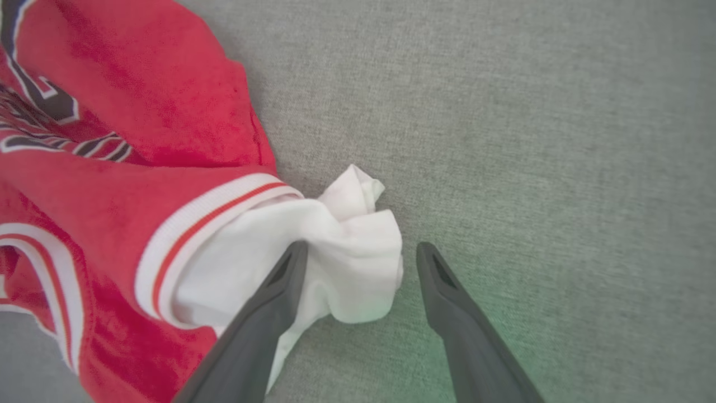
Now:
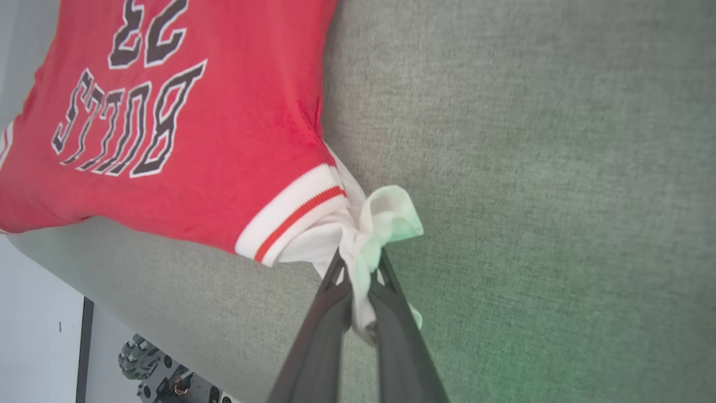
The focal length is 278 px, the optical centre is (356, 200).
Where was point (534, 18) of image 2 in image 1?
[562, 310]
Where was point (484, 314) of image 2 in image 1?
out of view
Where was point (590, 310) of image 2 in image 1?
out of view
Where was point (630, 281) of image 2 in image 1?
out of view
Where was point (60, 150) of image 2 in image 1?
out of view
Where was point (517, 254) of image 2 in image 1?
out of view
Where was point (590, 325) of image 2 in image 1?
out of view
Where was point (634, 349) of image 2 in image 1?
out of view
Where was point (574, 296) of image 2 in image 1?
out of view
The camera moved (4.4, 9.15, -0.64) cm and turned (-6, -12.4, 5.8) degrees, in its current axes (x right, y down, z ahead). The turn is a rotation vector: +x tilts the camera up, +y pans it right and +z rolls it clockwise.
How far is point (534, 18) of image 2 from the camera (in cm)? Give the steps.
Same point in image 1: (562, 310)
Lens distortion: small
Corrected for the turn = (562, 310) rotated by (6, 12.4, -5.8) degrees = (676, 269)
Disparity in y = 269 - 18 = 251 px
Pixels from centre = 269 - 200 = 69 px
Depth = (focal length × move down - pixels from centre × move ahead) / disparity = (278 × 9.15 - 69 × (-0.64)) / 251 = (2543.7 - (-44.16)) / 251 = 2587.86 / 251 = 10.3 cm
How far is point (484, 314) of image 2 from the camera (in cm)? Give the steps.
Same point in image 1: out of view, so can't triangulate
Depth by eye ≈ 10.5 cm
